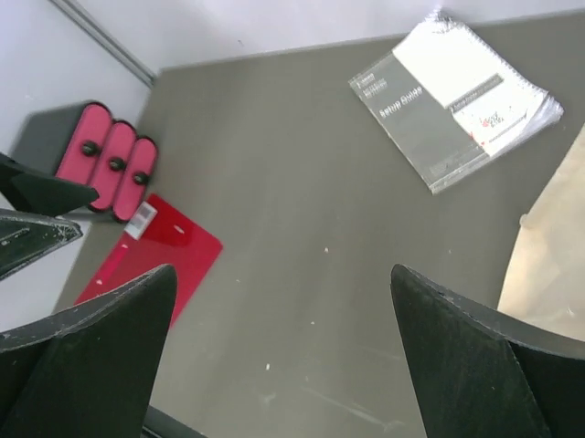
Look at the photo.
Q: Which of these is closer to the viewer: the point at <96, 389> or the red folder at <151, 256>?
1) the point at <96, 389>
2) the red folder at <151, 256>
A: 1) the point at <96, 389>
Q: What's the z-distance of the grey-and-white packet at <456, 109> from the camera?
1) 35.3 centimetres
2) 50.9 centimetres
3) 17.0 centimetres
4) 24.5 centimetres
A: 2) 50.9 centimetres
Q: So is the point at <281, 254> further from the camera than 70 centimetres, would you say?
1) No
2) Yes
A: 1) No
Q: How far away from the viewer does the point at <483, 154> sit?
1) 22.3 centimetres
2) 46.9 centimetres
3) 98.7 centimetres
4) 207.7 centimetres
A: 2) 46.9 centimetres
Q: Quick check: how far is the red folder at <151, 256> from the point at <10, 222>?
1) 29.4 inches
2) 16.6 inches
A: 2) 16.6 inches
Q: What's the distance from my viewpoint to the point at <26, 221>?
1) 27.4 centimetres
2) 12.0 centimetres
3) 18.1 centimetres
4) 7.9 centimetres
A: 1) 27.4 centimetres
